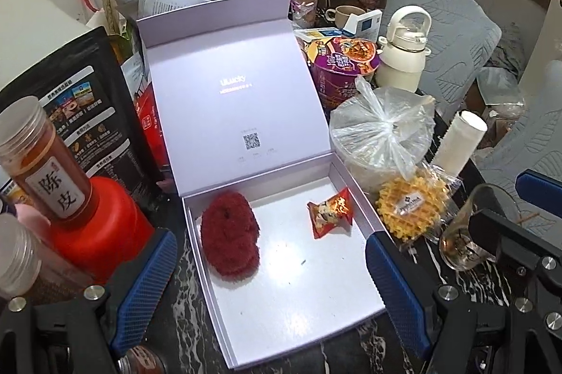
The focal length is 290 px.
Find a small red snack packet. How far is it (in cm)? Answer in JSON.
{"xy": [331, 212], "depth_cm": 36.8}
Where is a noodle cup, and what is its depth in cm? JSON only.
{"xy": [345, 64], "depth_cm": 48.1}
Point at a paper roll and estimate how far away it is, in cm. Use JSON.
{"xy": [460, 140], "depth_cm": 36.3}
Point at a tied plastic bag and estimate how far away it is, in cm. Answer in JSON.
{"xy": [383, 126], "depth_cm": 37.4}
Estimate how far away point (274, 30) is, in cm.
41.9
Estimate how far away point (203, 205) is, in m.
0.39
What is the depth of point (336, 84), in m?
0.49
